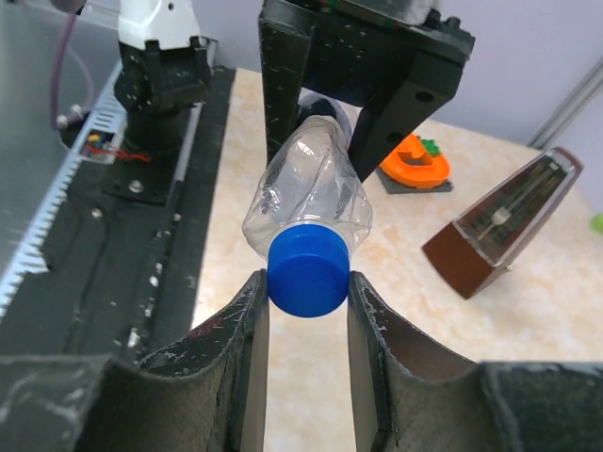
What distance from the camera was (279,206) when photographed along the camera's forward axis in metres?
0.173

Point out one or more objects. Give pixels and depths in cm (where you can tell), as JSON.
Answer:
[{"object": "orange toy", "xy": [415, 163], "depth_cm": 65.9}, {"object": "crumpled clear bottle", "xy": [311, 193]}, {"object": "brown metronome", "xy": [501, 227], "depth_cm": 46.9}]

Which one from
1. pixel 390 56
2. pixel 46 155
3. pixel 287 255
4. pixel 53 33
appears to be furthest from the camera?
pixel 53 33

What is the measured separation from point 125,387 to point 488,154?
84.9 cm

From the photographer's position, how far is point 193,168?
539mm

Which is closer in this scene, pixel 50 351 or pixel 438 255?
pixel 50 351

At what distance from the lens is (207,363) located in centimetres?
7.5

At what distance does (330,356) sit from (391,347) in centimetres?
1.3

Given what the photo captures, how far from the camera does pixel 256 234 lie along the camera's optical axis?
183 millimetres

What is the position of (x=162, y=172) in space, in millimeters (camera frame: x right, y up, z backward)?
(-167, 64, -499)

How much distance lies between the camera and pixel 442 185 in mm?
655

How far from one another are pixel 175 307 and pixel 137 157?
0.200 m

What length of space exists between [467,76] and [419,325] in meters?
0.555

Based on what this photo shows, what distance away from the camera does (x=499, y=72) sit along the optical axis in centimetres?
78.6

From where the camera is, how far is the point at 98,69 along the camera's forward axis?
594 millimetres

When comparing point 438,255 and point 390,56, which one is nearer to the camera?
point 390,56

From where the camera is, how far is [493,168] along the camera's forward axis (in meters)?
0.752

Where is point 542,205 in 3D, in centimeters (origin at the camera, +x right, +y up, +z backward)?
(26.4, 2.2, -43.2)
